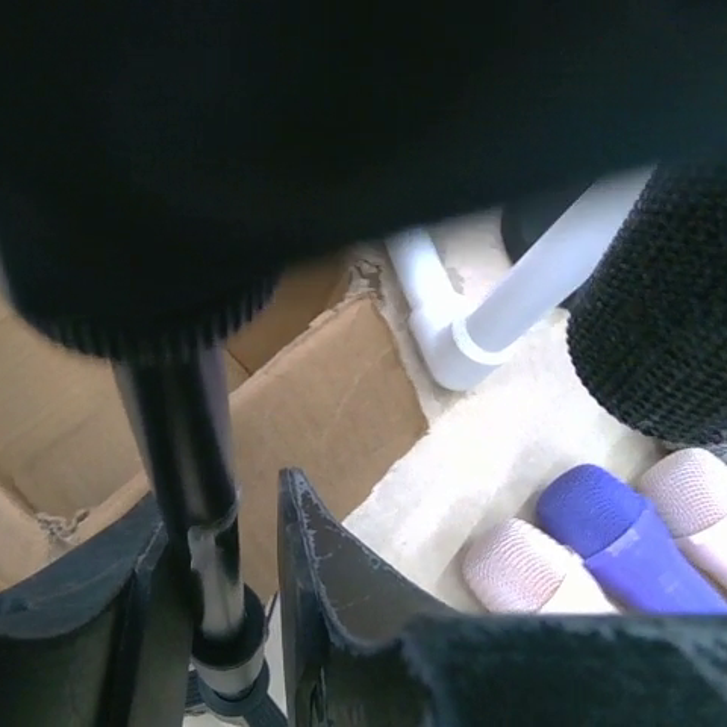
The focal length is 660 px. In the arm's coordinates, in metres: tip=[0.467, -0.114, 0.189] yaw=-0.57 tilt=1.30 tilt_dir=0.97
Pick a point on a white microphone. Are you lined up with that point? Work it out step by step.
White microphone: at (706, 500)
Where the gripper would land, going straight down: (205, 583)
Offset right in the picture ~ 0.241 m
Offset up in the picture ~ 0.038 m
Picture right, in the arm's axes = (cos(yaw), sin(yaw)) = (cos(-0.57), sin(-0.57)) = (0.842, -0.540)
Picture up, in the arm's axes = (-sin(yaw), cos(yaw)) = (0.540, 0.842)
Move = offset right * picture right + offset up * picture up = 0.241 * (0.842, -0.540) + 0.038 * (0.540, 0.842) = (0.223, -0.098) m
Goal = tip + move = (0.467, -0.114) + (0.223, -0.098) = (0.690, -0.212) m
Distance to move = sqrt(0.223**2 + (-0.098)**2) = 0.244 m
Lined up (within 0.02 m)? 0.244 >= 0.02, so no
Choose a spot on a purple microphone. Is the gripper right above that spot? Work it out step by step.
Purple microphone: at (600, 518)
Where the gripper would land, going straight down: (205, 583)
Offset right in the picture ~ 0.181 m
Offset up in the picture ~ 0.027 m
Picture right, in the arm's axes = (cos(yaw), sin(yaw)) = (cos(-0.57), sin(-0.57)) = (0.842, -0.540)
Picture up, in the arm's axes = (-sin(yaw), cos(yaw)) = (0.540, 0.842)
Move = offset right * picture right + offset up * picture up = 0.181 * (0.842, -0.540) + 0.027 * (0.540, 0.842) = (0.167, -0.075) m
Goal = tip + move = (0.467, -0.114) + (0.167, -0.075) = (0.634, -0.189) m
Distance to move = sqrt(0.167**2 + (-0.075)**2) = 0.183 m
Lined up (within 0.02 m)? 0.183 >= 0.02, so no
